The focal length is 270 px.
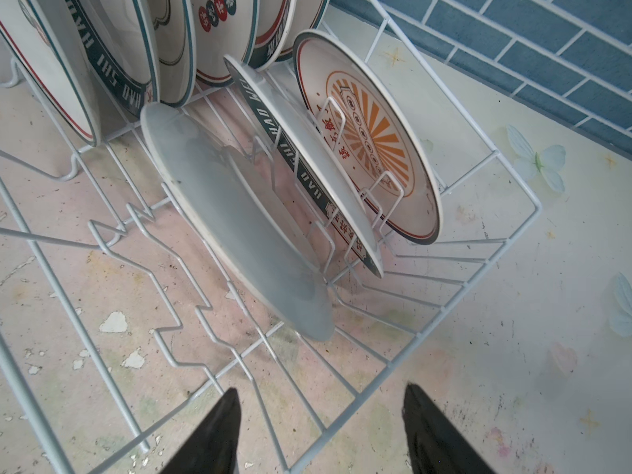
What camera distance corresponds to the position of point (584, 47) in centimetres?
36.9

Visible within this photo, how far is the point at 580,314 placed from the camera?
1.094ft

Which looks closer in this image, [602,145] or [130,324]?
[130,324]

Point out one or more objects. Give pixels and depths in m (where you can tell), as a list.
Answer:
- sunburst plate (381,139): 0.184 m
- white-backed plate (237,221)

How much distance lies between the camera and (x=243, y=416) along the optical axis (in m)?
0.233

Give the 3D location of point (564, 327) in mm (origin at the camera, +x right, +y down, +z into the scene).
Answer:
(310, 105, 323)

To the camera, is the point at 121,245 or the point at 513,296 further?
the point at 513,296

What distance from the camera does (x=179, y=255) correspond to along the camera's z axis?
10.29 inches

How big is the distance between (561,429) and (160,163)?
445 millimetres

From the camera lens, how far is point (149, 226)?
264 millimetres

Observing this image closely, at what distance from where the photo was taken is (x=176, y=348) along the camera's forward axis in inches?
9.40

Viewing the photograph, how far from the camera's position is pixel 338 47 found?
159 millimetres

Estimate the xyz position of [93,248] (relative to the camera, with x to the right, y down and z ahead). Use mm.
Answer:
(-205, 10, 248)

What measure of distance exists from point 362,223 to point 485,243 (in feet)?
0.878

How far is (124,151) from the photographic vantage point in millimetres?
280

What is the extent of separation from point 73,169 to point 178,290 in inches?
5.94

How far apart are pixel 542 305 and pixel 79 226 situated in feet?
1.694

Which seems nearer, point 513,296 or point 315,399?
point 315,399
